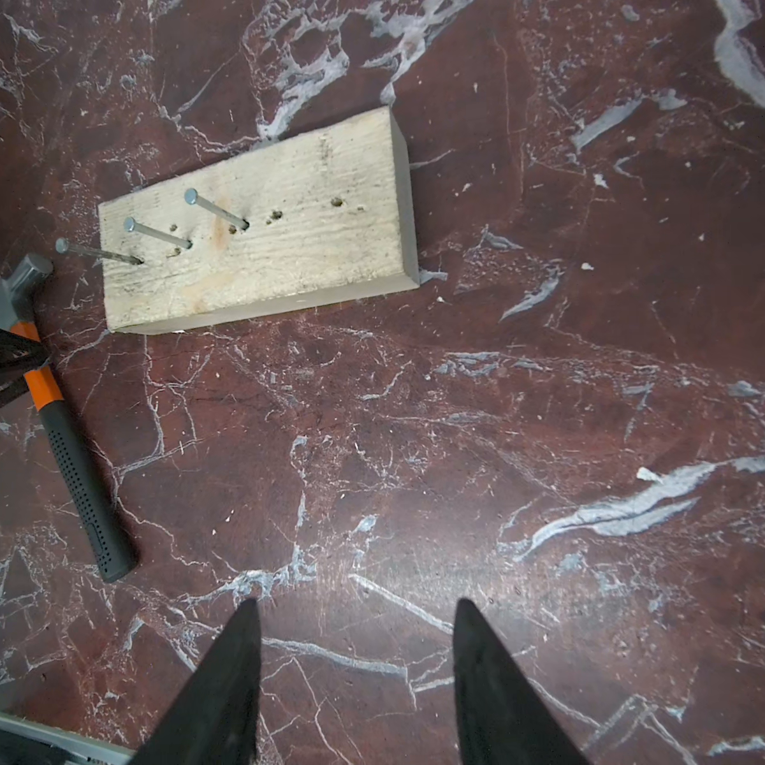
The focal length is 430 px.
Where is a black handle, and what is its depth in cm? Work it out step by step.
Pixel: (106, 535)
Edge pixels: (54, 401), (123, 576)
Size in pixels = √((123 - 54)² + (576 - 401)²) = 188 px
Real size ≈ 13.7 cm
Distance from the camera = focal length · real size / size in pixels = 430 · 13.7 / 188 = 31.3 cm
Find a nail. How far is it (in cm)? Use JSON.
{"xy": [192, 195], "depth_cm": 20.3}
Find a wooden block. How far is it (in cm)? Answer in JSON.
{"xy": [319, 192], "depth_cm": 22.9}
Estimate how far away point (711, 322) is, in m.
0.203
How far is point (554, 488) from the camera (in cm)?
22.7
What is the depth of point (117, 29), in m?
0.330
